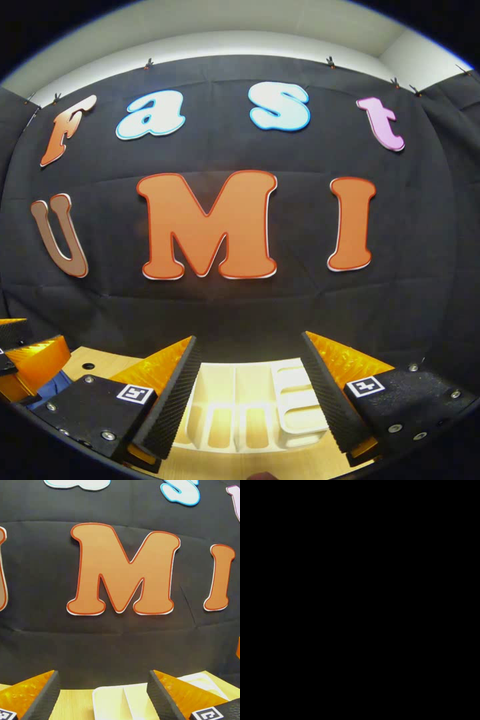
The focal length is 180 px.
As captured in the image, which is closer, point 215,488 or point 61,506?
point 61,506

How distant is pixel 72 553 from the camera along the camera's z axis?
19.78 inches

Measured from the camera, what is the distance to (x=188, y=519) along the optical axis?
0.566m

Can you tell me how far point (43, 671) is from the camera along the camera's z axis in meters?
0.583

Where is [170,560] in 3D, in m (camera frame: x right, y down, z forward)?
(0.171, -0.146, 0.574)

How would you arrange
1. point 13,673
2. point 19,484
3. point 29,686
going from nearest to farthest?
point 29,686 → point 19,484 → point 13,673

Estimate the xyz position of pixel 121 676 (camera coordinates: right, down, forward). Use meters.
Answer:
(0.012, 0.341, 0.651)

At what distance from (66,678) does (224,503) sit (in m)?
1.065

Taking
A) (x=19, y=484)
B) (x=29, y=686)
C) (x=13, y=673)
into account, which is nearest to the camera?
(x=29, y=686)

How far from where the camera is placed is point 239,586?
68.4cm

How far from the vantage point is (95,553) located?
51.3cm

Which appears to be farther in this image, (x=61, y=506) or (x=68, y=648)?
(x=68, y=648)

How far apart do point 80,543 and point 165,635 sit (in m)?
0.463

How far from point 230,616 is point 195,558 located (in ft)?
1.165

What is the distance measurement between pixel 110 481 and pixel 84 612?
0.506 metres

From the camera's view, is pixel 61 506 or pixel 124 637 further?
pixel 124 637

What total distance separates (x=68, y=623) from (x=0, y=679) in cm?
44.2

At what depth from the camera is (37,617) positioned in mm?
520

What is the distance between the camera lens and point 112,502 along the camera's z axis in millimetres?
502

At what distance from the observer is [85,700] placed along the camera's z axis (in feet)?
1.912

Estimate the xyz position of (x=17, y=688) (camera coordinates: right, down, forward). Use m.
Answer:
(-0.066, 0.069, 0.093)

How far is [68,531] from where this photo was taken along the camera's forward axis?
0.487 metres

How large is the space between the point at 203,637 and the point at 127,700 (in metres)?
0.442
